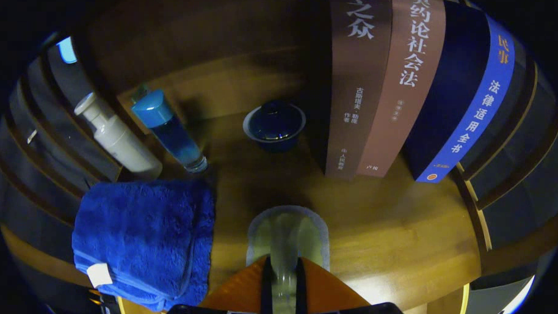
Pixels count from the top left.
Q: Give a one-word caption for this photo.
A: Shelf
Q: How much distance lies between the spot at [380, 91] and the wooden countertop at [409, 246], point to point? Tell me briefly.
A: Straight line: 178 mm.
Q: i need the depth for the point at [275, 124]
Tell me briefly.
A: About 228 mm from the camera.
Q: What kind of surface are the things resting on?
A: a wooden shelf or tabletop
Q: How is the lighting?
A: dim, with dark edges
